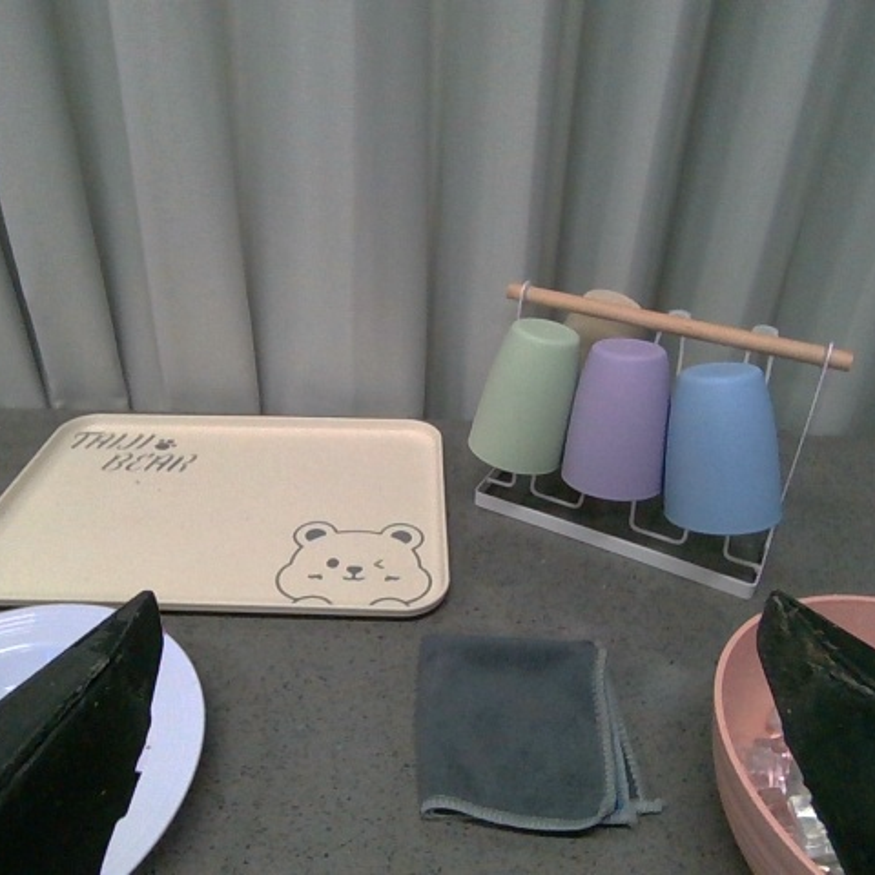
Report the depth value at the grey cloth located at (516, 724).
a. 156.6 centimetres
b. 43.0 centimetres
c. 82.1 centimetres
b
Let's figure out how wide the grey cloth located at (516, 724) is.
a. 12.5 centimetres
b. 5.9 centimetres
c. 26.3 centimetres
a
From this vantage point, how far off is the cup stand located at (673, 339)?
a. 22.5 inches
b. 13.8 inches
a
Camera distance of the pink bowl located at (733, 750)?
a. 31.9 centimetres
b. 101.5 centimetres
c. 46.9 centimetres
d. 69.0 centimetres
a
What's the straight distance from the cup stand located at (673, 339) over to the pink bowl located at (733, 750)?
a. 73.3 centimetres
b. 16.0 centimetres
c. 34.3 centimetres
c
